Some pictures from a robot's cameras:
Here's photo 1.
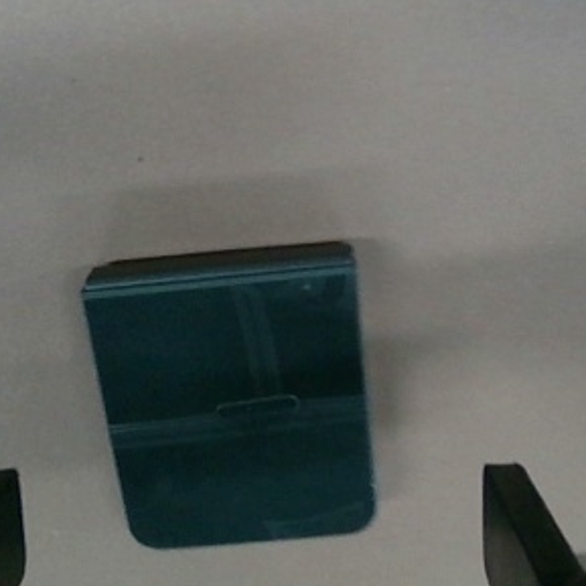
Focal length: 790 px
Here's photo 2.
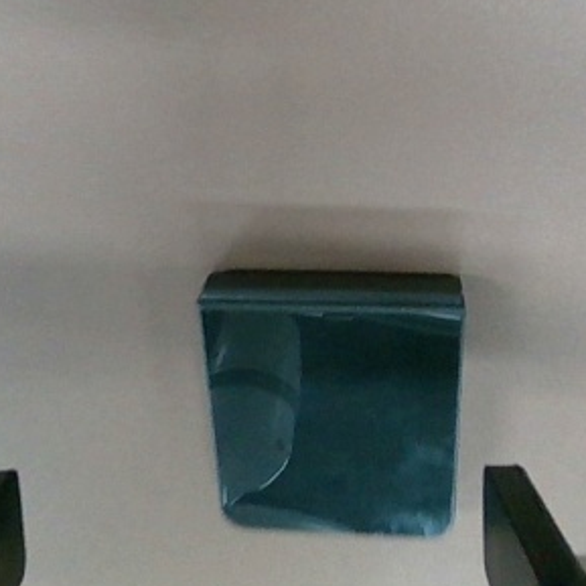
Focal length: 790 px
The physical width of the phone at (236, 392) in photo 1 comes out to 7.0cm.
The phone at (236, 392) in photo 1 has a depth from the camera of 20.9cm.
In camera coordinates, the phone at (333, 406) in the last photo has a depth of 22.4cm.
